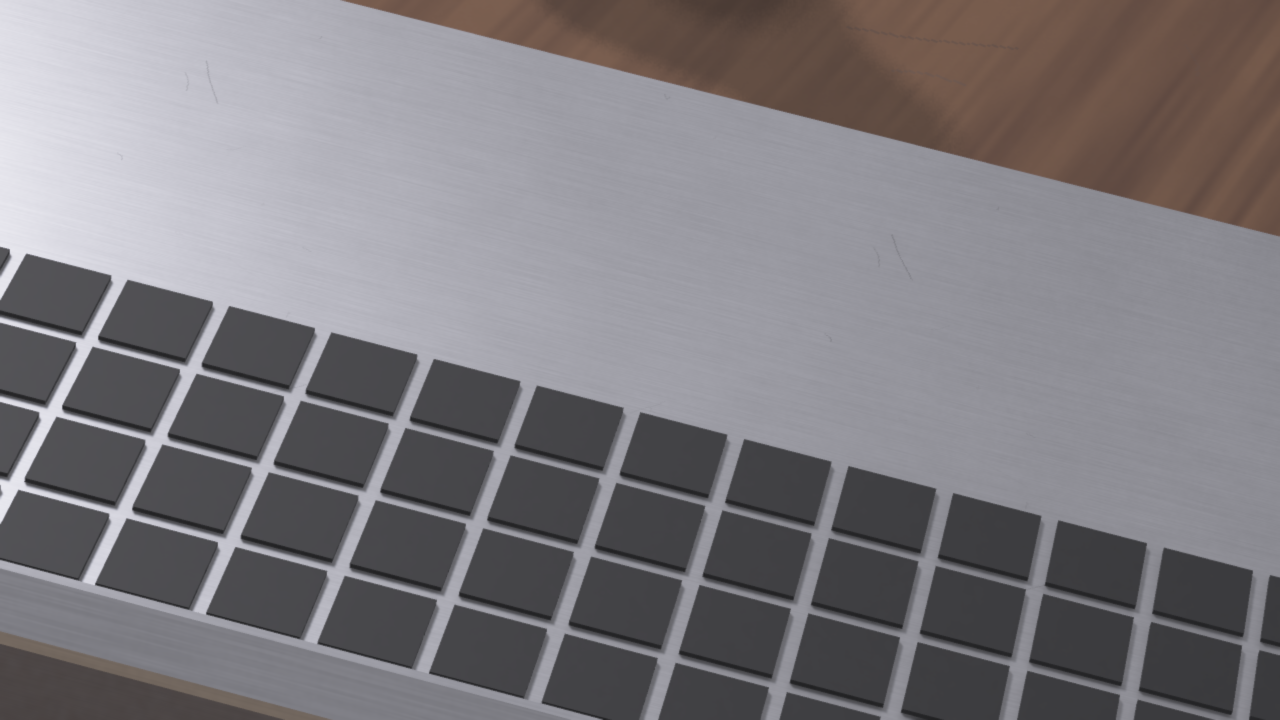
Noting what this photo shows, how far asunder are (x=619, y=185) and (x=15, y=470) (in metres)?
0.138

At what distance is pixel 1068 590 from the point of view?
0.646 metres

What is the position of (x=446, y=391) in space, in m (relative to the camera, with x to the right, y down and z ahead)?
(-0.034, 0.006, 0.660)

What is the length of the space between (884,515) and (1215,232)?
0.113 metres

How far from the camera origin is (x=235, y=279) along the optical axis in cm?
67.5

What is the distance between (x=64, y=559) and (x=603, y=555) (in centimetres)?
9.1

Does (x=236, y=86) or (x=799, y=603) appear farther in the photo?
(x=236, y=86)

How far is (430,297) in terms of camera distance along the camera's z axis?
2.228 ft

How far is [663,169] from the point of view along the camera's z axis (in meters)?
0.716

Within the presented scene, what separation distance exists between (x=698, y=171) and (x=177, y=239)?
103mm

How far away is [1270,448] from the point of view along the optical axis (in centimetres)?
68.1

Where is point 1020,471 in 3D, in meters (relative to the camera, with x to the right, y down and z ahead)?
(0.068, 0.020, 0.667)

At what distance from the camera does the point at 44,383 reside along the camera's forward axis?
647 millimetres

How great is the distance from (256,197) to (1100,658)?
17.9 cm

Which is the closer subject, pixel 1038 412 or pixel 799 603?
pixel 799 603

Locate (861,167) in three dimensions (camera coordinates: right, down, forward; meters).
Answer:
(0.043, -0.037, 0.724)

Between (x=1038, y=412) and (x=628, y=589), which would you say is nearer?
(x=628, y=589)

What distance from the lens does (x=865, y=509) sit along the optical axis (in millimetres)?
653

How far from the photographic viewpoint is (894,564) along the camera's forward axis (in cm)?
64.4

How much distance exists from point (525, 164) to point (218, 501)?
0.111 meters

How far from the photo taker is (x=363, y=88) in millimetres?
721
